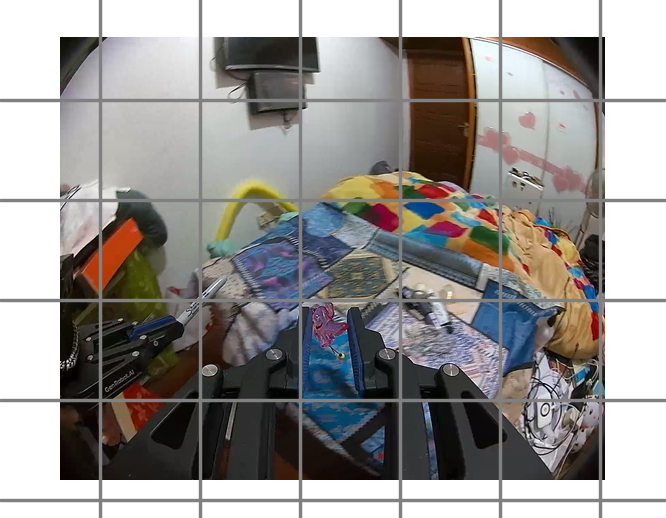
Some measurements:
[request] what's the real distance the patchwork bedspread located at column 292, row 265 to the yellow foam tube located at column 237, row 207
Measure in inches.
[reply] 33.1
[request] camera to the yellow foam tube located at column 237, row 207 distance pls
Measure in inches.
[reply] 46.3
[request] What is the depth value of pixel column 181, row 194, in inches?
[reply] 34.7
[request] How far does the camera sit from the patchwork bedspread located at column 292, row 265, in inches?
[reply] 21.7
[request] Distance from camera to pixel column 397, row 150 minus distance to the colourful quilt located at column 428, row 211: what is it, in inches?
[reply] 64.3
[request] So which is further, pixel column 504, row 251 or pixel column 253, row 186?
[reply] pixel column 253, row 186
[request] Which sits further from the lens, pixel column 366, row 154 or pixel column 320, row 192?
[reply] pixel column 366, row 154
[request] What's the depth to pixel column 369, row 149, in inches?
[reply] 76.4
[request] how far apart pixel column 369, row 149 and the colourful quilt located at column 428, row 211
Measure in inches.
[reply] 60.6
